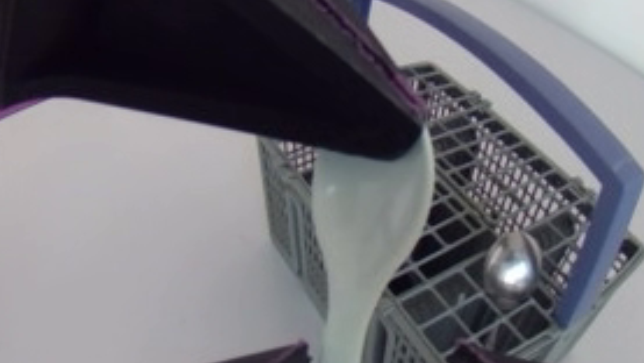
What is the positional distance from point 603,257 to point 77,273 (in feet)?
1.25

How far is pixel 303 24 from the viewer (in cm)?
8.3

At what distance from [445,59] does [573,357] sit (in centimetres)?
39.8

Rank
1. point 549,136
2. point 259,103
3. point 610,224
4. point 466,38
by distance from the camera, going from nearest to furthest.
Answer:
point 259,103
point 610,224
point 466,38
point 549,136

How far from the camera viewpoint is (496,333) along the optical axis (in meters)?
0.23

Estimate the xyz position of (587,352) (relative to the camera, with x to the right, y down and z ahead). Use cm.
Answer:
(19.2, 12.4, 33.7)

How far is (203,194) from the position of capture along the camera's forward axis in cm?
45.9

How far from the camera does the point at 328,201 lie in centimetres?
10.7

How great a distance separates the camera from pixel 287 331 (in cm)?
36.1

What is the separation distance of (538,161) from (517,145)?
1.7 centimetres

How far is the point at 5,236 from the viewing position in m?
0.43

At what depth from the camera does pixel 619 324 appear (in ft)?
1.16

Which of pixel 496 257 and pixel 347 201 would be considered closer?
pixel 347 201

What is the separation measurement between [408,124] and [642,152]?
0.53m

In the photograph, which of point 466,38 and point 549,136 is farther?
point 549,136

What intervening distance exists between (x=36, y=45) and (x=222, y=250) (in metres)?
0.34

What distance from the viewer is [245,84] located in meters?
0.09

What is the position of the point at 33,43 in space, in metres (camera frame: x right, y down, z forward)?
(-0.052, -0.025, 0.082)

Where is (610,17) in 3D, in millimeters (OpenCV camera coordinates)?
(396, -239, 640)

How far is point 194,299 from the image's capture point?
0.38 m

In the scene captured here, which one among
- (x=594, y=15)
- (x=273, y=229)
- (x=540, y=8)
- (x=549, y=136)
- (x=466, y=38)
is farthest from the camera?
(x=540, y=8)

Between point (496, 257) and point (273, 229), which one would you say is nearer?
point (496, 257)
